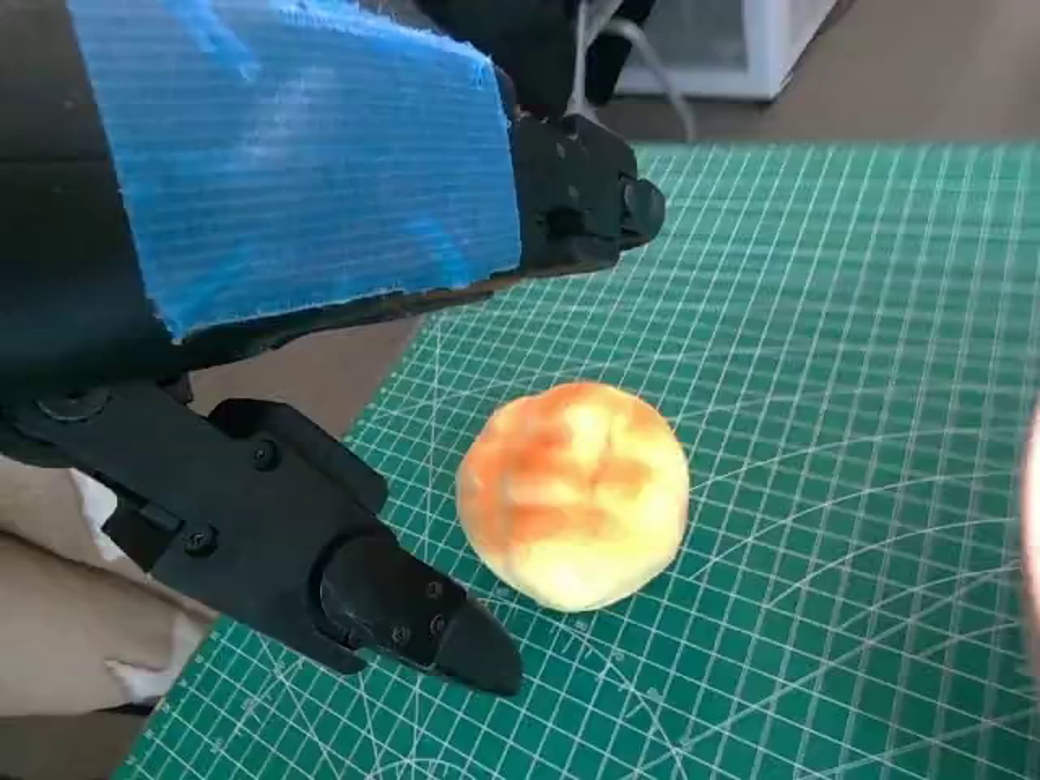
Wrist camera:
Q: How wide does the round bun at <572, 486> measure, in centimeters? Just the number.
A: 7.5
